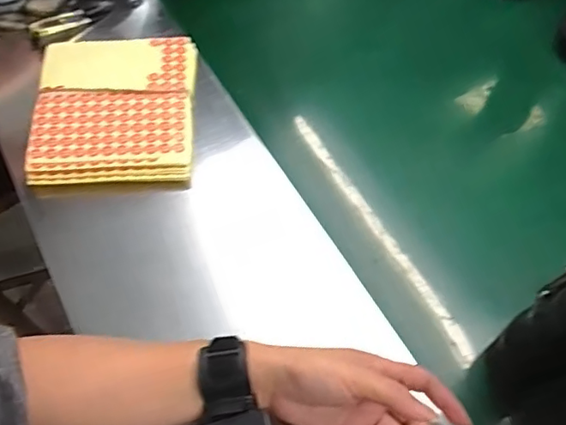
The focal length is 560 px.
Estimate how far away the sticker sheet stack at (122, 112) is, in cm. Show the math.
Opposite edges: (32, 115), (192, 115)
Real size ~ 17.0 cm
Apparent size = 192 - 32 = 160 px
Depth = focal length * real size / apparent size = 560 * 17.0 / 160 = 59.5 cm
